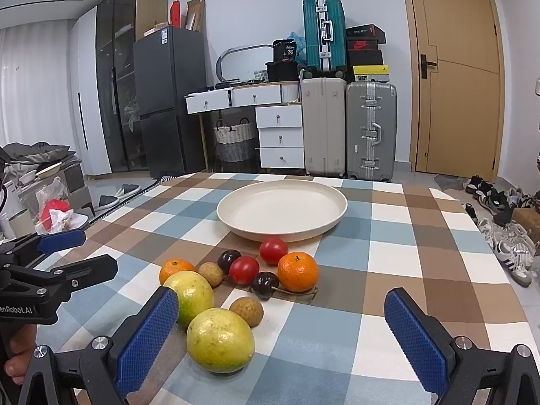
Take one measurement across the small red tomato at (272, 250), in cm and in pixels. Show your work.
Actual size ≈ 3.0 cm
Opposite edges: (263, 260), (282, 240)
Size in pixels = √((282 − 263)² + (260 − 240)²) = 28 px
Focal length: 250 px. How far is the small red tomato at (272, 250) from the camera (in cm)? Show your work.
Distance = focal length × actual size / size in pixels = 250 × 3.0 / 28 = 26.8 cm
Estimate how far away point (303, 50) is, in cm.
153.3
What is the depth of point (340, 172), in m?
1.73
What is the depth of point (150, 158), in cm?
217.1
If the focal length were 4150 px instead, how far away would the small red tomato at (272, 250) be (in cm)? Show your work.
Distance = focal length × actual size / size in pixels = 4150 × 3.0 / 28 = 444.6 cm
